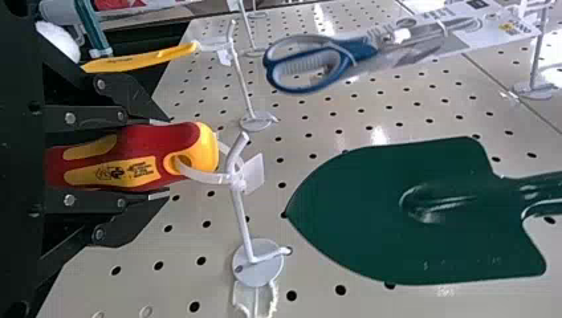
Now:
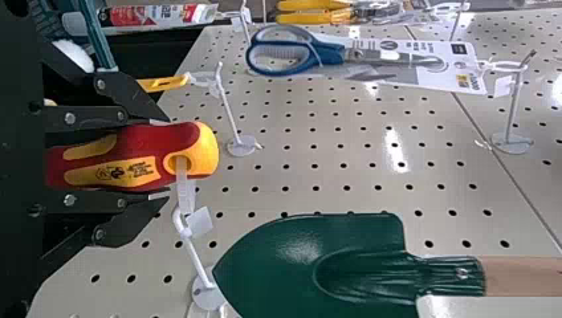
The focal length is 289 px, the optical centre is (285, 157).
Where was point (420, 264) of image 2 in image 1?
[518, 183]
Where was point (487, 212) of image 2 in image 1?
[531, 155]
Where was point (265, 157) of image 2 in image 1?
[284, 128]
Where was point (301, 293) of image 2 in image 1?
[394, 226]
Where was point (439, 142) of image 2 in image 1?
[462, 97]
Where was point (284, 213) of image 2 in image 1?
hidden
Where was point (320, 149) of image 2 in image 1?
[340, 115]
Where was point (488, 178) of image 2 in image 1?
[521, 123]
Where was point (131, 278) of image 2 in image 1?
[159, 265]
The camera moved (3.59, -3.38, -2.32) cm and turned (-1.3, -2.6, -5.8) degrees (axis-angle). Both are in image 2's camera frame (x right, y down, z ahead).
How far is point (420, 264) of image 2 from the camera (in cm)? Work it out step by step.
In image 1: (518, 183)
Lens distortion: small
With the camera's turn undone = (518, 183) rotated by (1.3, 2.6, 5.8) degrees = (536, 202)
Disparity in x = 536 - 420 = 116 px
Pixels from centre = 536 - 285 = 251 px
Depth = (focal length × move right - pixels from centre × move ahead) / disparity = (289 × 3.59 - 251 × (-2.32)) / 116 = (1037.51 - (-582.32)) / 116 = 1619.83 / 116 = 14.0 cm
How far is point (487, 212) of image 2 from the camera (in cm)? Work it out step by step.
In image 1: (531, 155)
Lens distortion: small
With the camera's turn undone = (531, 155) rotated by (1.3, 2.6, 5.8) degrees = (554, 175)
Disparity in x = 554 - 487 = 67 px
Pixels from centre = 554 - 285 = 269 px
Depth = (focal length × move right - pixels from centre × move ahead) / disparity = (289 × 3.59 - 269 × (-2.32)) / 67 = (1037.51 - (-624.08)) / 67 = 1661.59 / 67 = 24.8 cm
